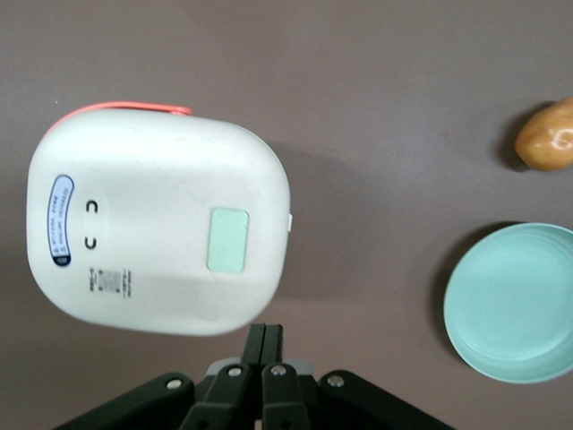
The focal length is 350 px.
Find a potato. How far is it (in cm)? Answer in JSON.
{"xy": [543, 142], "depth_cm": 35.9}
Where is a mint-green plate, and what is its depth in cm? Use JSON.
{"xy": [508, 304], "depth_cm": 42.2}
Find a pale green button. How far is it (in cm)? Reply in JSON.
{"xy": [229, 223], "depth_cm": 23.4}
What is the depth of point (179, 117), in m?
0.241
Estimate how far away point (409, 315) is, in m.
0.433
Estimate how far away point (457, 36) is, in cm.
38.9
